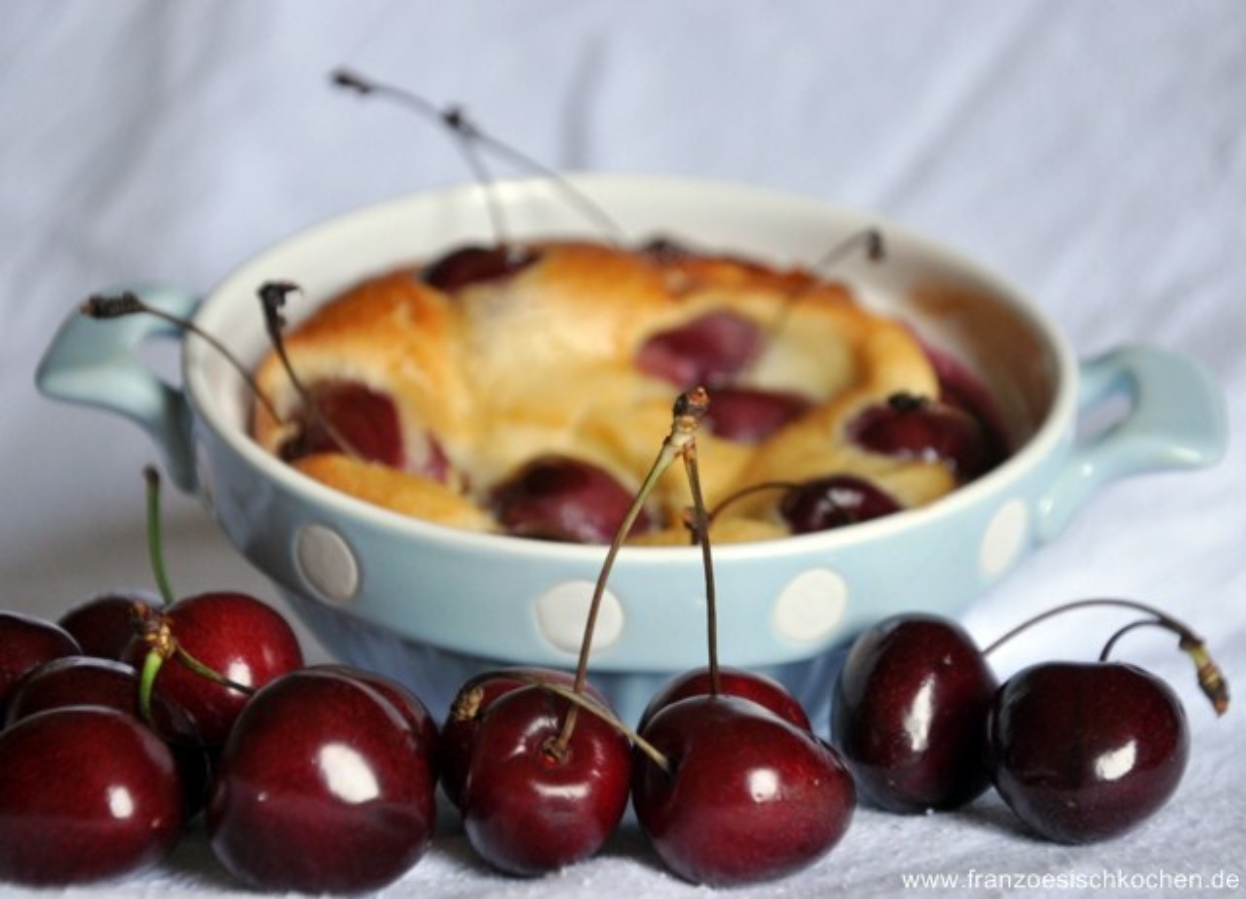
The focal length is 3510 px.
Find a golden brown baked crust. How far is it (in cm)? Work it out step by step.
Position in the image: (592, 382)
Opposite edges: (259, 376), (937, 382)
Size in the image = √((937 - 259)² + (382 - 376)²) = 678 px
True size ≈ 10.3 cm
Distance from the camera = focal length × true size / size in the image = 3510 × 10.3 / 678 = 53.3 cm
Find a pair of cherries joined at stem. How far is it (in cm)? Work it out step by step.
Position in the image: (664, 767)
Opposite edges: (442, 732), (847, 771)
Size in the image = √((847 - 442)² + (771 - 732)²) = 407 px
True size ≈ 4.9 cm
Distance from the camera = focal length × true size / size in the image = 3510 × 4.9 / 407 = 42.3 cm
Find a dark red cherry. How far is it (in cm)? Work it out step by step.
Position in the image: (320, 789)
Opposite edges: (213, 851), (413, 734)
Size in the image = √((413 - 213)² + (851 - 734)²) = 232 px
True size ≈ 2.7 cm
Distance from the camera = focal length × true size / size in the image = 3510 × 2.7 / 232 = 40.8 cm
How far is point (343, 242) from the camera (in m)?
0.554
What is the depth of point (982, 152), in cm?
68.1
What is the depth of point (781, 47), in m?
0.693
